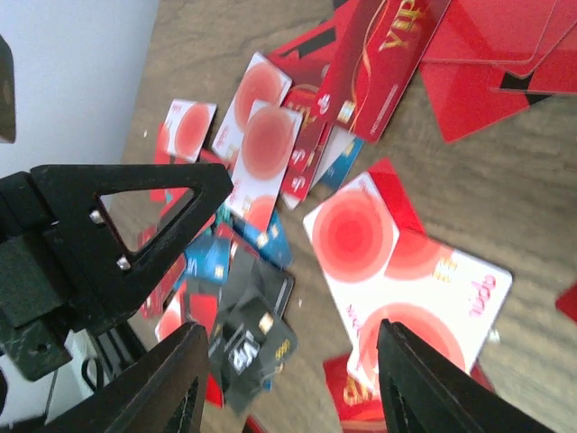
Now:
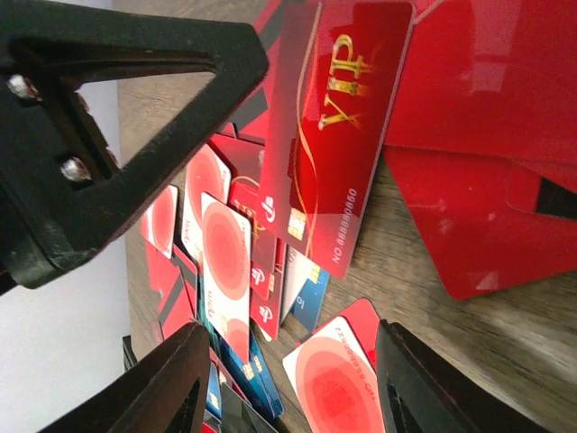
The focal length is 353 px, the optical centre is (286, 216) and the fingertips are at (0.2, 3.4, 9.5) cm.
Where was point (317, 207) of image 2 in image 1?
[365, 99]
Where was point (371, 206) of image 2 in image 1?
[403, 99]
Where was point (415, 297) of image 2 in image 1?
[422, 149]
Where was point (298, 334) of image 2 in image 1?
[322, 196]
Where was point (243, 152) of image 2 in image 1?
[306, 68]
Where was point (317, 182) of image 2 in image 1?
[369, 83]
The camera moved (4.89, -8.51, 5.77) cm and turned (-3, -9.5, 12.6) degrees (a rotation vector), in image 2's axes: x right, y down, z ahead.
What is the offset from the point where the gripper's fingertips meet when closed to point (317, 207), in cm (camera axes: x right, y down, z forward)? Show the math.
Same point in image 1: (365, 99)
Lens distortion: small
Corrected for the turn = (365, 99) rotated by (3, 9.5, -12.6) degrees = (399, 50)
Disparity in y = 50 − 207 = -157 px
Pixels from centre = 50 − 216 = -166 px
Depth = (focal length × move down − pixels from centre × move ahead) ÷ disparity = (353 × (-8.51) − (-166) × 5.77) ÷ (-157) = (-3004.03 − (-957.82)) ÷ (-157) = -2046.21 ÷ (-157) = 13.0 cm
Right of the camera = (x − centre x) × depth ÷ focal length = (317 − 286) × 13.0 ÷ 353 = 1.1 cm
Down from the camera = (y − centre y) × depth ÷ focal length = (207 − 216) × 13.0 ÷ 353 = -0.3 cm
From the fingertips = (right, down, depth) − fingertips = (1.1, -0.3, 13.0) − (0.2, 3.4, 9.5) = (0.9, -3.7, 3.5) cm
Between the fingers? no
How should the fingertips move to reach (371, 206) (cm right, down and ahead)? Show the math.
Same point in image 1: (403, 99)
Lens distortion: small
Corrected for the turn = (403, 99) rotated by (3, 9.5, -12.6) degrees = (441, 38)
Disparity in y = 38 − 206 = -168 px
Pixels from centre = 38 − 216 = -178 px
Depth = (focal length × move down − pixels from centre × move ahead) ÷ disparity = (353 × (-8.51) − (-178) × 5.77) ÷ (-168) = (-3004.03 − (-1027.06)) ÷ (-168) = -1976.97 ÷ (-168) = 11.8 cm
Right of the camera = (x − centre x) × depth ÷ focal length = (371 − 286) × 11.8 ÷ 353 = 2.8 cm
Down from the camera = (y − centre y) × depth ÷ focal length = (206 − 216) × 11.8 ÷ 353 = -0.3 cm
From the fingertips = (right, down, depth) − fingertips = (2.8, -0.3, 11.8) − (0.2, 3.4, 9.5) = (2.6, -3.7, 2.3) cm
Between the fingers? no
